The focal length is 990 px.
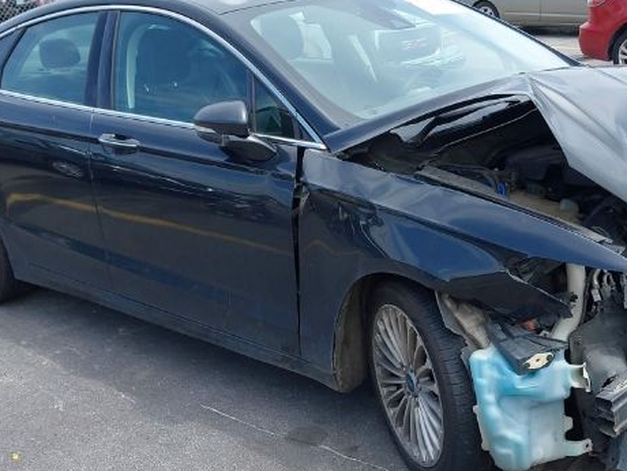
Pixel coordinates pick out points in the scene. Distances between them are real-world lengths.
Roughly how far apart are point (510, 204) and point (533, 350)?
1.66ft

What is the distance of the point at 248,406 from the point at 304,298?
0.76 m

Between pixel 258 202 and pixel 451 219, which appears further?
pixel 258 202

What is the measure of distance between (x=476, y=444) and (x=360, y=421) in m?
0.89

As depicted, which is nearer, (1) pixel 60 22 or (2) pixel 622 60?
(1) pixel 60 22

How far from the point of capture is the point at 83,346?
522 centimetres

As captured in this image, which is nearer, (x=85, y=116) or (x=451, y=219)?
(x=451, y=219)

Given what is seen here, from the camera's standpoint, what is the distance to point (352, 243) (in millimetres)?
3617

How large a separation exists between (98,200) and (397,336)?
1821 mm

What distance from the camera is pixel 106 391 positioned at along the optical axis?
467cm

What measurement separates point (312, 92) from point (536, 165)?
0.94 m

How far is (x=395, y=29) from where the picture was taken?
4563mm

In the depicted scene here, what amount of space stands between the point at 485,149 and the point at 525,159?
0.16 metres

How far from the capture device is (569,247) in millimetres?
3079

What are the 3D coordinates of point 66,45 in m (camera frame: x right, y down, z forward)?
(-1.25, -0.96, 5.09)

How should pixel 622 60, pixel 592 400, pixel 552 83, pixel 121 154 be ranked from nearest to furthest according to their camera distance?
pixel 592 400, pixel 552 83, pixel 121 154, pixel 622 60

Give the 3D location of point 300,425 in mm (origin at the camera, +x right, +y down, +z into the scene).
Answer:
(-54, 805, 4185)

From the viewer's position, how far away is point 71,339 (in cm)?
533

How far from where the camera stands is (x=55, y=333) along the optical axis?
542 centimetres

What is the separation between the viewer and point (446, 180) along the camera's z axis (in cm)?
352

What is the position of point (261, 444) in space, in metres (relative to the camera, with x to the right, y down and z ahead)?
(-0.22, 0.86, 4.07)

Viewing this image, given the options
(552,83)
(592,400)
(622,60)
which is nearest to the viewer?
(592,400)

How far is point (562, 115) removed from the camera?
3.43m
